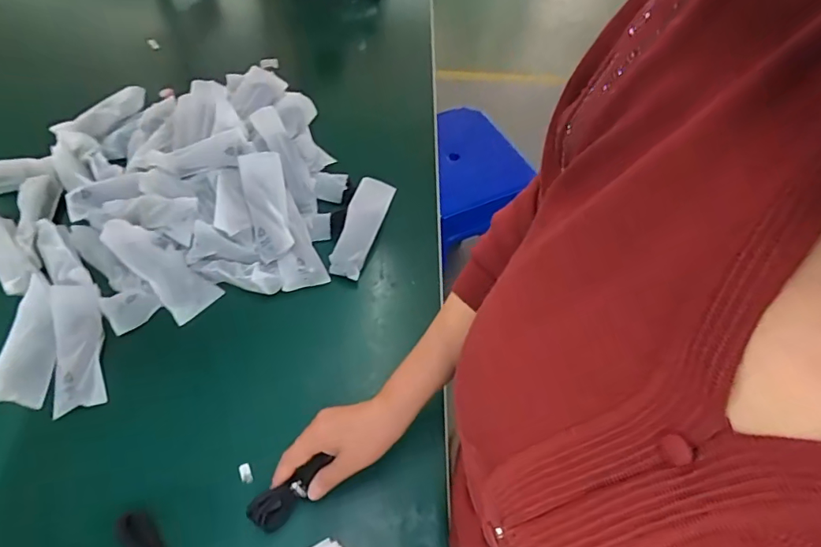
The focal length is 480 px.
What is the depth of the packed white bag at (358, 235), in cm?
66.0
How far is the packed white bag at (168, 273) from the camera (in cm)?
60.4
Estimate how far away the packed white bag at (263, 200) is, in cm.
62.3
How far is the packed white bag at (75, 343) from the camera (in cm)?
56.3
